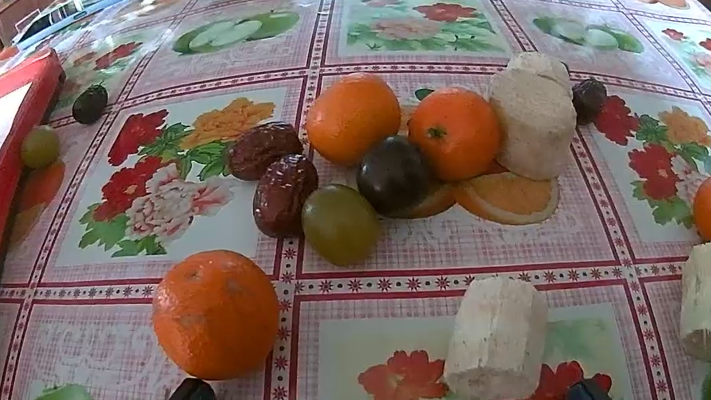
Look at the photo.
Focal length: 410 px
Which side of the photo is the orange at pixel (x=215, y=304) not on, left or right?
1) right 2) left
1)
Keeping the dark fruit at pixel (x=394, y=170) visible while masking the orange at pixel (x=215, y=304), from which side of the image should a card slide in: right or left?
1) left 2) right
1)
